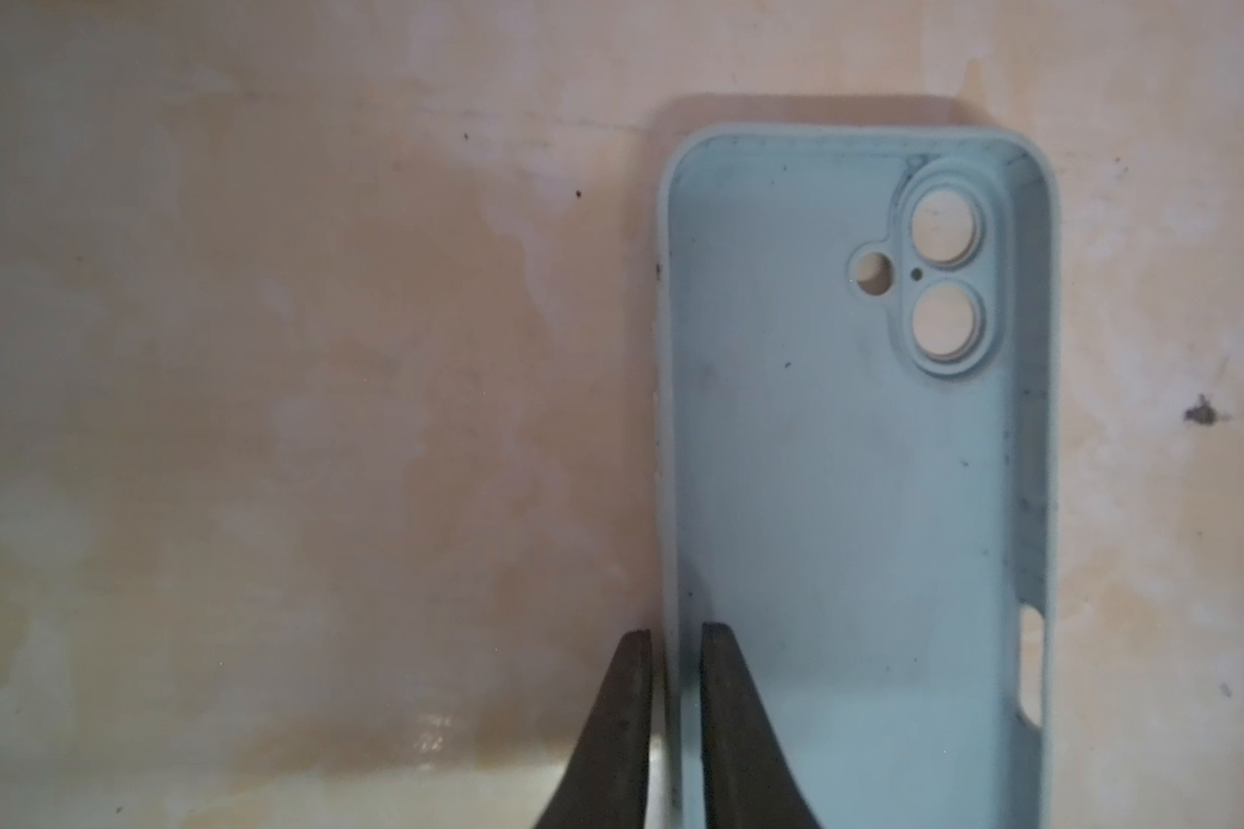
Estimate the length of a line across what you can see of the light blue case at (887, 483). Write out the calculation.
Actual size ≈ 8.1 cm
Edges: (659, 483), (1053, 483)
Size in pixels = 1053 - 659 = 394 px
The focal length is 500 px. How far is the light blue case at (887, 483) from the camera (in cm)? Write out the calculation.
Depth = focal length × actual size / size in pixels = 500 × 8.1 / 394 = 10.3 cm
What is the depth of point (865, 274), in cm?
10.1
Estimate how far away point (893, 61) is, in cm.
9.9
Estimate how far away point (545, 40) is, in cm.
9.1
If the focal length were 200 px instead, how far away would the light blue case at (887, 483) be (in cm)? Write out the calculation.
Depth = focal length × actual size / size in pixels = 200 × 8.1 / 394 = 4.1 cm
